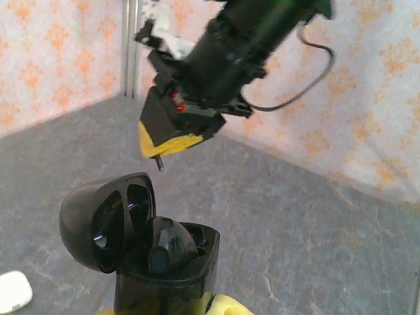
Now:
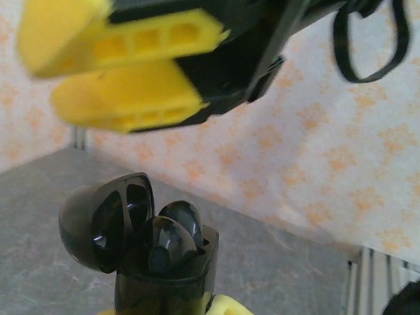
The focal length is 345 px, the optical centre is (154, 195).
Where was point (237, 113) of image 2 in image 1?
[306, 55]
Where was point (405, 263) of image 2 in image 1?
out of view
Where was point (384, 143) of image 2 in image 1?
out of view
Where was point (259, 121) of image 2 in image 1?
[332, 63]
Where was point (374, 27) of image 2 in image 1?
out of view
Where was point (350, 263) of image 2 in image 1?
out of view
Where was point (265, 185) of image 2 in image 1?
[331, 137]
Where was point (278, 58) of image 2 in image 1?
moved
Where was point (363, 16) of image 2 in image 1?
moved
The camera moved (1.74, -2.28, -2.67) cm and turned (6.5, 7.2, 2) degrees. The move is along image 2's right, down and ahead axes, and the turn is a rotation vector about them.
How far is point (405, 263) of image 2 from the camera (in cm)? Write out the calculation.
Same point in image 1: out of view, so can't triangulate
Depth by eye ≈ 65.1 cm
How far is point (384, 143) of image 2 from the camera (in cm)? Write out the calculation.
Same point in image 1: out of view, so can't triangulate
Depth by eye ≈ 60.0 cm
